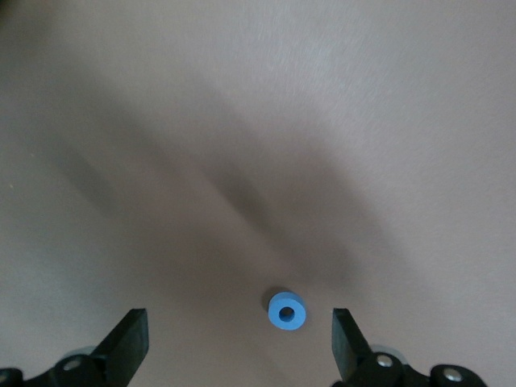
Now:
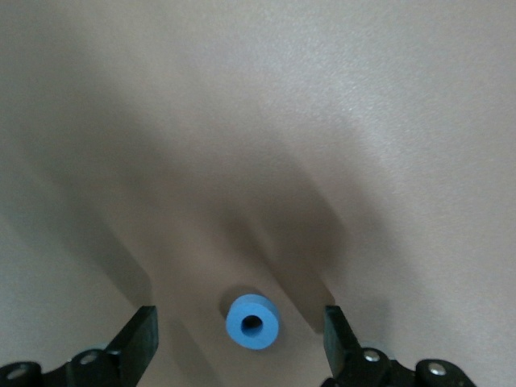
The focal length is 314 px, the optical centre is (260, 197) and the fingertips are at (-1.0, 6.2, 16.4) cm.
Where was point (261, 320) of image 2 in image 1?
[293, 309]
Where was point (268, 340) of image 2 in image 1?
[299, 323]
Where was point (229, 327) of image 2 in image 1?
[270, 316]
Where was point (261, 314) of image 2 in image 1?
[292, 305]
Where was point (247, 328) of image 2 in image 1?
[284, 316]
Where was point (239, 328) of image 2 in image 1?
[278, 316]
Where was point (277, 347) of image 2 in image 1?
[306, 326]
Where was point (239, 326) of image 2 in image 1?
[278, 315]
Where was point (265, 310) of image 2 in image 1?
[295, 302]
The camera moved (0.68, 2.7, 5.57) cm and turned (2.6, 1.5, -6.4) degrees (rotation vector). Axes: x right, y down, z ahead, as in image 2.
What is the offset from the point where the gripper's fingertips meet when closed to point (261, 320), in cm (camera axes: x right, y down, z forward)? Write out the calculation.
Match in image 1: (293, 309)
Lens distortion: small, but there's too little parallax to triangulate reliably
Estimated depth ≈ 14.6 cm
Right of the camera = (x − centre x) × depth / focal length = (261 − 260) × 14.6 / 314 = 0.0 cm
Down from the camera = (y − centre y) × depth / focal length = (320 − 197) × 14.6 / 314 = 5.7 cm
Offset = (right, down, depth) − fingertips = (0.0, 5.7, 14.6) − (-1.0, 6.2, 16.4) = (1.0, -0.5, -1.8) cm
Between the fingers? yes
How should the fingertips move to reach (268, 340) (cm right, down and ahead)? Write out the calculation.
Match in image 1: (299, 323)
Lens distortion: small
Without the rotation = (299, 323) rotated by (-2.6, -1.5, 6.4) degrees = (276, 343)
Shift in x = 276 − 268 = 8 px, too small to triangulate
Estimated depth ≈ 14.7 cm
Right of the camera = (x − centre x) × depth / focal length = (268 − 260) × 14.7 / 314 = 0.4 cm
Down from the camera = (y − centre y) × depth / focal length = (340 − 197) × 14.7 / 314 = 6.7 cm
Offset = (right, down, depth) − fingertips = (0.4, 6.7, 14.7) − (-1.0, 6.2, 16.4) = (1.4, 0.5, -1.7) cm
Between the fingers? yes
